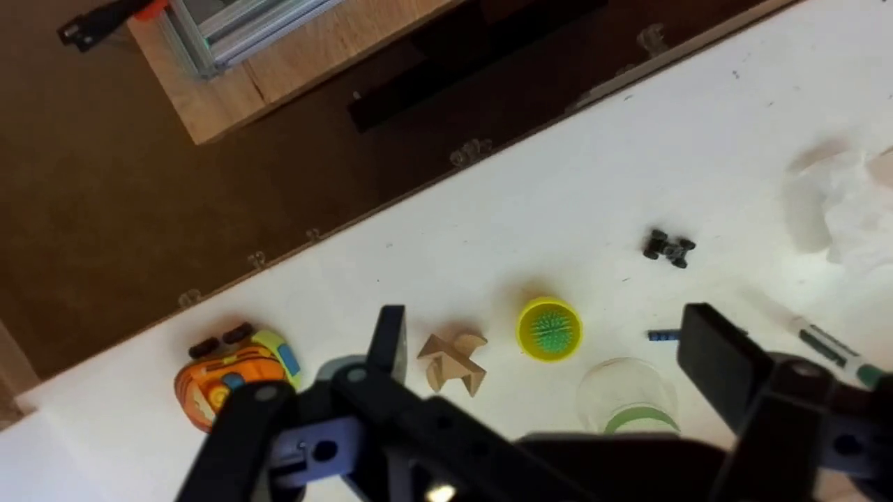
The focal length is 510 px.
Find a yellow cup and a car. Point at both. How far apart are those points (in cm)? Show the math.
Yellow cup: at (549, 330), depth ≈ 44.9 cm
Car: at (234, 373), depth ≈ 46.7 cm
Gap across the image ≈ 28.7 cm
Depth gap = 46.7 − 44.9 = 1.8 cm
Straight-line distance = √(gap across the image² + depth gap²) = √(28.7² + 1.8²) = 28.8 cm
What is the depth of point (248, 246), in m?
1.33
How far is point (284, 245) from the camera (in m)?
1.32
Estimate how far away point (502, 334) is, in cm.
48.8
